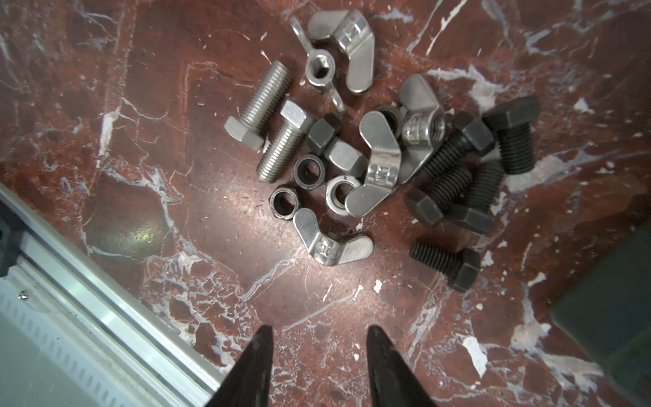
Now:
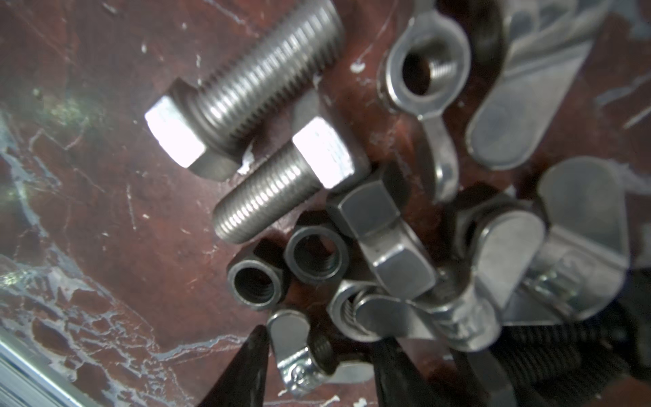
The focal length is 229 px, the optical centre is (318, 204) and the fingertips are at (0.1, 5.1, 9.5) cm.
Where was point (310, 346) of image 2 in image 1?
[323, 232]
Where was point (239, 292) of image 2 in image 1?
[277, 210]
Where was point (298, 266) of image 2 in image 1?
[302, 182]
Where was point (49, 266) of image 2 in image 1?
[178, 252]
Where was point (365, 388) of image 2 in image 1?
[375, 269]
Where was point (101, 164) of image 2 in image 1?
[201, 177]
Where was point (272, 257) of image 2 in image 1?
[289, 185]
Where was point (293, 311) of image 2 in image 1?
[305, 208]
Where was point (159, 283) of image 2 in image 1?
[237, 239]
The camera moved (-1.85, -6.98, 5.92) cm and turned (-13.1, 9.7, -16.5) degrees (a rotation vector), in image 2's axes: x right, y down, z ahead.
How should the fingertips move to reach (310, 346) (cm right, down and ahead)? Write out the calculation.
Match in image 1: (323, 232)
Lens distortion: small
With the camera's turn undone = (323, 232) rotated by (13.1, -9.7, 16.5) degrees = (284, 175)
Disparity in y = 175 - 346 = -171 px
Pixels from centre = 175 - 204 = -29 px
Depth = (focal length * move down - pixels from centre * move ahead) / disparity = (229 * (-6.98) - (-29) * 5.92) / (-171) = (-1598.42 - (-171.68)) / (-171) = -1426.74 / (-171) = 8.3 cm
Right of the camera ≈ -0.3 cm
Down from the camera ≈ 4.9 cm
Offset = (right, down, depth) - fingertips = (-0.3, 4.9, 8.3) - (0.1, 5.1, 9.5) = (-0.4, -0.2, -1.2) cm
Between the fingers? yes
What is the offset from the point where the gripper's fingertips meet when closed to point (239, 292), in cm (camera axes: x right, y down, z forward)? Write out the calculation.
Match in image 1: (277, 210)
Lens distortion: small
With the camera's turn undone = (277, 210) rotated by (13.1, -9.7, 16.5) degrees = (242, 138)
Disparity in y = 138 - 292 = -154 px
Pixels from centre = 138 - 204 = -66 px
Depth = (focal length * move down - pixels from centre * move ahead) / disparity = (229 * (-6.98) - (-66) * 5.92) / (-154) = (-1598.42 - (-390.72)) / (-154) = -1207.7 / (-154) = 7.8 cm
Right of the camera ≈ -2.7 cm
Down from the camera ≈ 2.8 cm
Offset = (right, down, depth) - fingertips = (-2.7, 2.8, 7.8) - (0.1, 5.1, 9.5) = (-2.8, -2.3, -1.7) cm
Between the fingers? no
